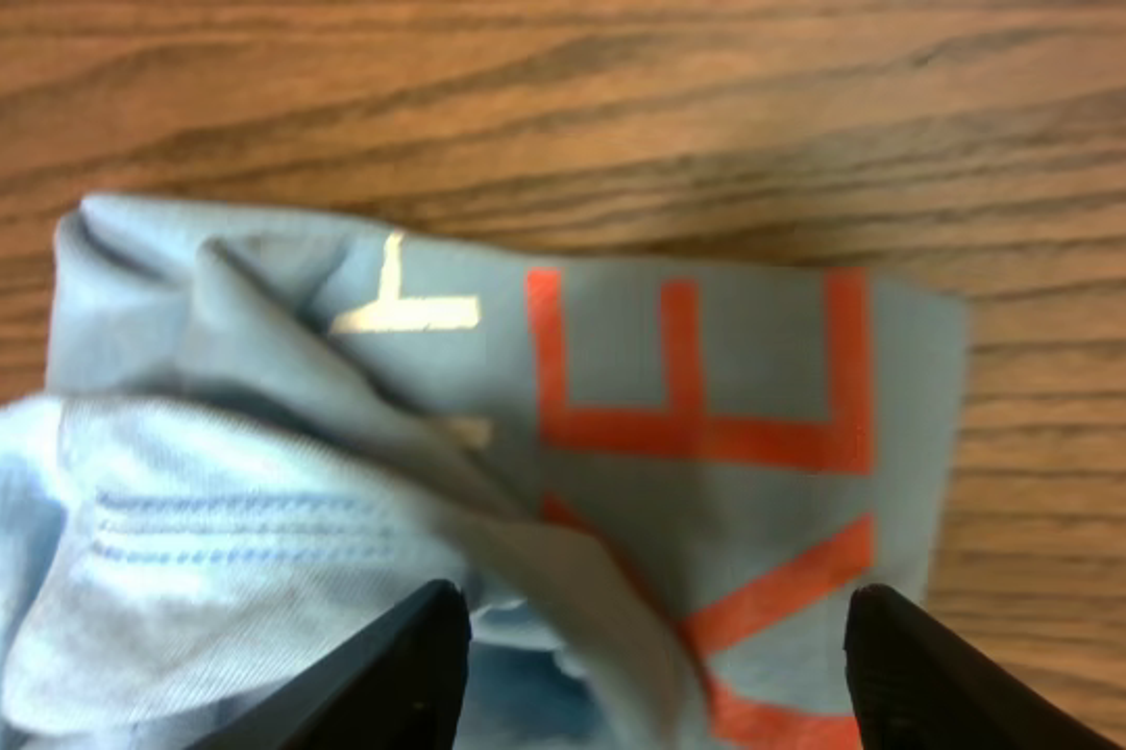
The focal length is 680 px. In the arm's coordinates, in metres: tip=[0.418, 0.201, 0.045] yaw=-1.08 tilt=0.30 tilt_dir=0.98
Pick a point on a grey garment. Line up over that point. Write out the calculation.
Grey garment: pixel (301, 457)
Where the gripper would land: (682, 525)
Error right in the image: about -0.061 m
Error up in the image: about 0.017 m
Image right, in the arm's axes = (cos(yaw), sin(yaw)) = (cos(-1.08), sin(-1.08)) = (0.471, -0.882)
Image up, in the arm's axes = (-sin(yaw), cos(yaw)) = (0.882, 0.471)
Move = error right * image right + error up * image up = -0.061 * (0.471, -0.882) + 0.017 * (0.882, 0.471) = (-0.014, 0.062) m
Goal = tip + move = (0.418, 0.201) + (-0.014, 0.062) = (0.404, 0.263) m
Length of the move = sqrt((-0.014)^2 + 0.062^2) = 0.064 m
Lined up to begin with (within 0.02 m)? 0.064 >= 0.02, so no
